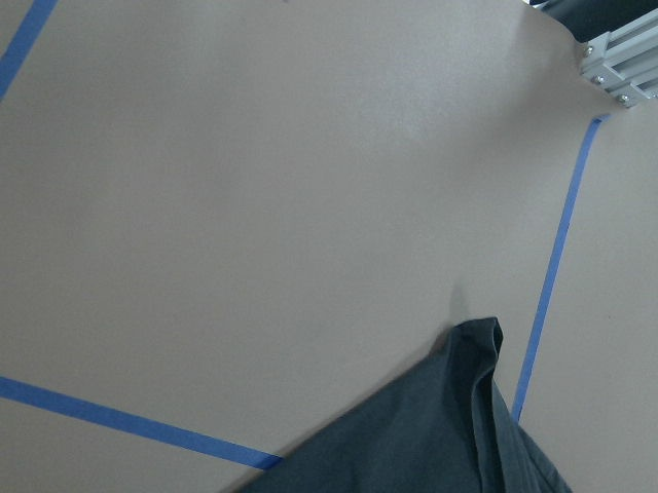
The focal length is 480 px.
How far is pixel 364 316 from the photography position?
0.32 m

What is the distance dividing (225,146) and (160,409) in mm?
162

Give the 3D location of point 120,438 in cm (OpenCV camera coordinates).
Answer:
(-11.7, 10.6, 26.7)

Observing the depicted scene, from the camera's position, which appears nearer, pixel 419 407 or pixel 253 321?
pixel 253 321

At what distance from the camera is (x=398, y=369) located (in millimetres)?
329

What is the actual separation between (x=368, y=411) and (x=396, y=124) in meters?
0.20

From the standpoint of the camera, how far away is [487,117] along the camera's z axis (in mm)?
377

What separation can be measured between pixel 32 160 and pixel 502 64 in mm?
343

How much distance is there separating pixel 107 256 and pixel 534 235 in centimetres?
31.1

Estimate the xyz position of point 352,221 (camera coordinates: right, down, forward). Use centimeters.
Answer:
(1.5, -1.9, 32.7)

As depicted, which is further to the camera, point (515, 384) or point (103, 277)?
point (515, 384)

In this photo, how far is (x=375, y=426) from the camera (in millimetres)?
312

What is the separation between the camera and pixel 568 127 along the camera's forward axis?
0.41 m

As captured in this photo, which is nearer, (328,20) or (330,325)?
(330,325)

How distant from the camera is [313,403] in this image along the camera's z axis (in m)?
0.30

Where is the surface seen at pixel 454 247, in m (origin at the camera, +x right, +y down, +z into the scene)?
(0.093, -0.002, 0.355)

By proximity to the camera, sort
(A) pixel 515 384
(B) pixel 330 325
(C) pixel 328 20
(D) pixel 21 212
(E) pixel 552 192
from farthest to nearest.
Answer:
1. (E) pixel 552 192
2. (A) pixel 515 384
3. (C) pixel 328 20
4. (B) pixel 330 325
5. (D) pixel 21 212

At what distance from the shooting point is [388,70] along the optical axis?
1.141 ft

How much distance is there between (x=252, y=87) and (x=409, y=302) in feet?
0.59

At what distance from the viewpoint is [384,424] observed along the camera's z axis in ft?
1.03

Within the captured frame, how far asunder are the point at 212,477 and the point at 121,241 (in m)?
0.15

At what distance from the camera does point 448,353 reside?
34.0 cm

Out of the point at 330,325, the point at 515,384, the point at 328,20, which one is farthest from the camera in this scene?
the point at 515,384
